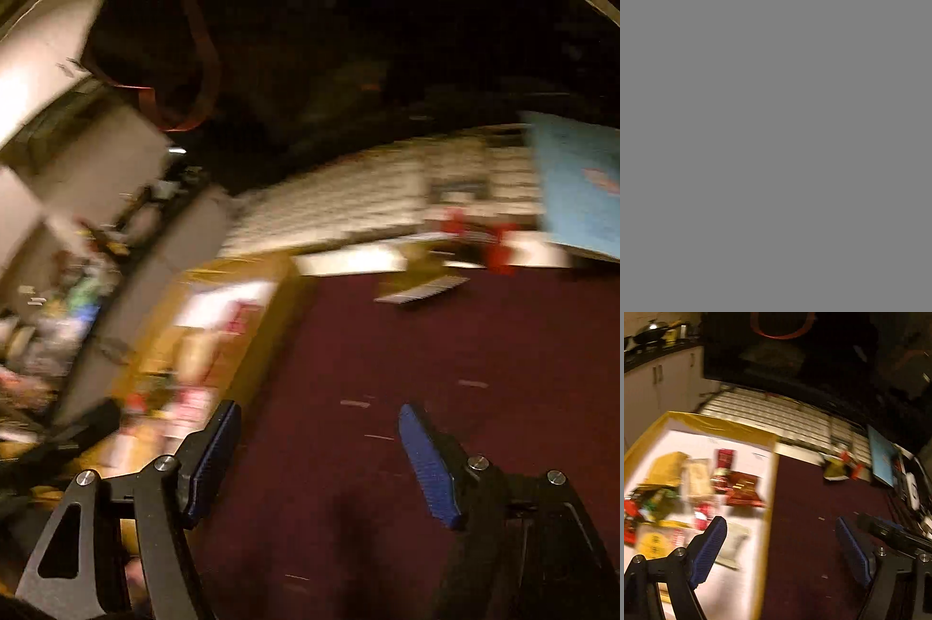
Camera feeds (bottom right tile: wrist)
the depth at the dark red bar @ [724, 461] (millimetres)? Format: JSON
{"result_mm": 254}
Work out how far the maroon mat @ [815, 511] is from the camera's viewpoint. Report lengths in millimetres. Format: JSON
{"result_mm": 248}
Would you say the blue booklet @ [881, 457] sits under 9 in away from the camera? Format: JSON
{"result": false}
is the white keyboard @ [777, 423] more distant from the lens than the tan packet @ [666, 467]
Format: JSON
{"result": true}
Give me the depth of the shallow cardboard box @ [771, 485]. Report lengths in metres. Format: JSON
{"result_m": 0.246}
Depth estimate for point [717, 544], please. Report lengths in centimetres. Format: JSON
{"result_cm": 9.2}
